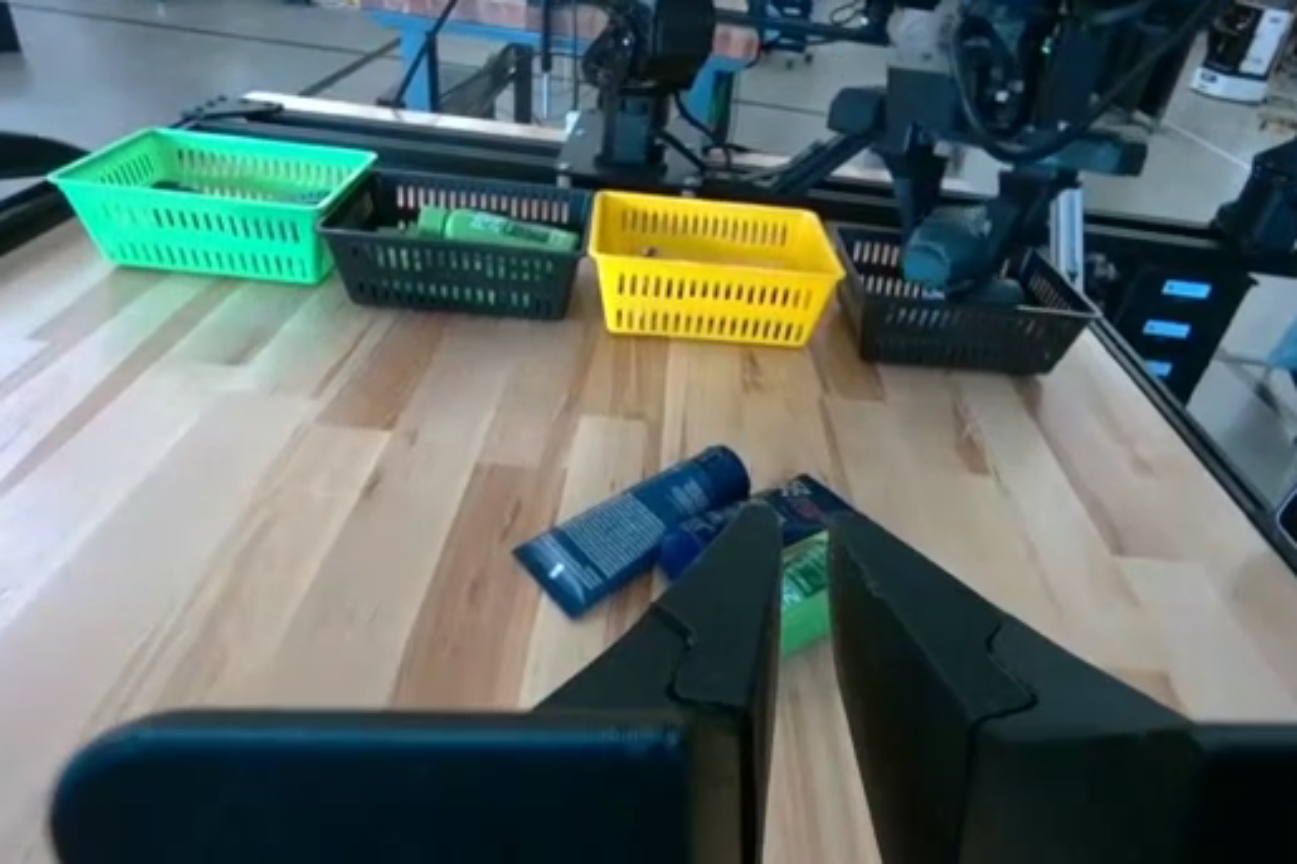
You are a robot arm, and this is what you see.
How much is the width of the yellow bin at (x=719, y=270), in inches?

~5.7 in

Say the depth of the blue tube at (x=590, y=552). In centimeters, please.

~33.7 cm

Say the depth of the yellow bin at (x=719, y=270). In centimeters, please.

~48.2 cm

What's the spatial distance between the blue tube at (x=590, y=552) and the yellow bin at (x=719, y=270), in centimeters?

~20.9 cm

